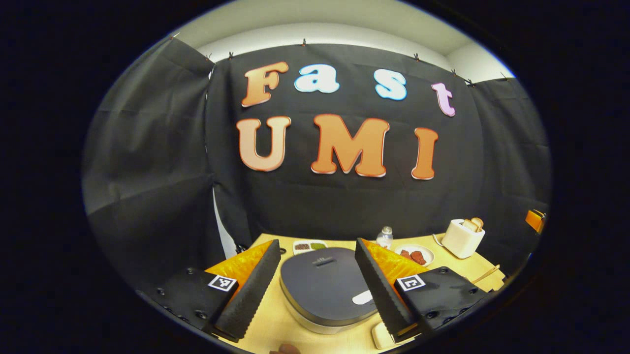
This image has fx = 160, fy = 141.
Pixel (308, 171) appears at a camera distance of 750 millimeters.
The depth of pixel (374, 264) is 91 millimeters.
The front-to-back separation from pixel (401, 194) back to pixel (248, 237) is 300 millimeters.
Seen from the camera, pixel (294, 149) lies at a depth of 742 millimeters.
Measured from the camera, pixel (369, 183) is 724 millimeters away.
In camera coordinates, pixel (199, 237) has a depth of 686 millimeters.
